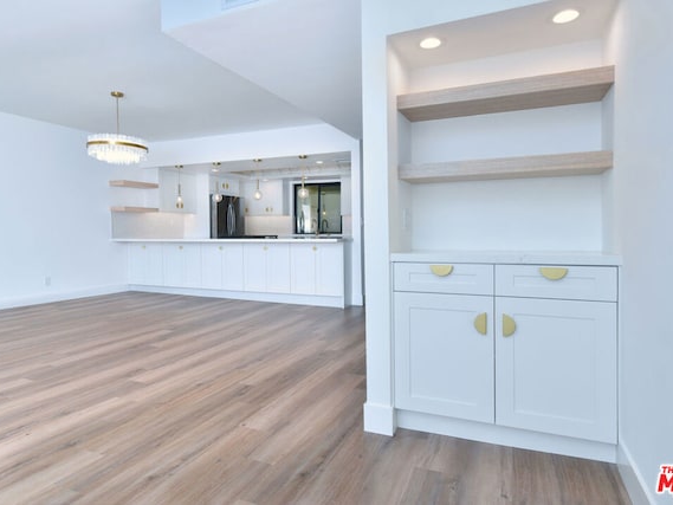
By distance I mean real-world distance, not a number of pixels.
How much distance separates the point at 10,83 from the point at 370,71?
4353mm

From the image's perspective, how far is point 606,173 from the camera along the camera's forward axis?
2010 millimetres

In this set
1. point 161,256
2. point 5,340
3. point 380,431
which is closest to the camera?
point 380,431

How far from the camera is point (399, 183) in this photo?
7.24 ft

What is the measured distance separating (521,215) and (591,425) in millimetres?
1085

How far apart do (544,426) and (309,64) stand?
279 centimetres

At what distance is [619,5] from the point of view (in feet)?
5.76

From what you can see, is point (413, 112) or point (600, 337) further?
point (413, 112)

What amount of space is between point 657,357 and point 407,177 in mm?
1288

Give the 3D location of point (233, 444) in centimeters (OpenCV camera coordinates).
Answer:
(-49, 91, 195)

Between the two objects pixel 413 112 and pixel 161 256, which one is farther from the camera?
pixel 161 256

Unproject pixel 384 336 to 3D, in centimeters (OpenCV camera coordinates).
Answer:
(24, 42, 208)

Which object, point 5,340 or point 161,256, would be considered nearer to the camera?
point 5,340

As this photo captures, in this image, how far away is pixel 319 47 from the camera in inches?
112

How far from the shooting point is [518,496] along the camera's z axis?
155 centimetres

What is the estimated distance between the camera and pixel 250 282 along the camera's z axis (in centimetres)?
612

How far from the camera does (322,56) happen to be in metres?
2.99

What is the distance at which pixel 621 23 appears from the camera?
172 cm

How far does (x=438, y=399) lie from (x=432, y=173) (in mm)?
1122

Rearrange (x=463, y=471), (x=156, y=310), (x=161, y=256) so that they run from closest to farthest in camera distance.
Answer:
(x=463, y=471)
(x=156, y=310)
(x=161, y=256)

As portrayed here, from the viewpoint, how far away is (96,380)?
2.81m

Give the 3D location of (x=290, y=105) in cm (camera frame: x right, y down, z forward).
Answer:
(-55, -176, 495)

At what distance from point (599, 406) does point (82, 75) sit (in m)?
4.90
